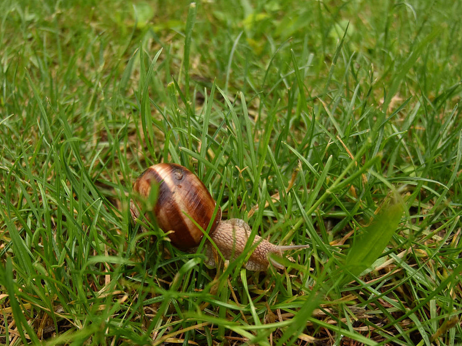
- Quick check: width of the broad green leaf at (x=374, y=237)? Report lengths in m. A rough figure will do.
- 0.01 metres
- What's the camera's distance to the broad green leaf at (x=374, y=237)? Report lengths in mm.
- 197 millimetres
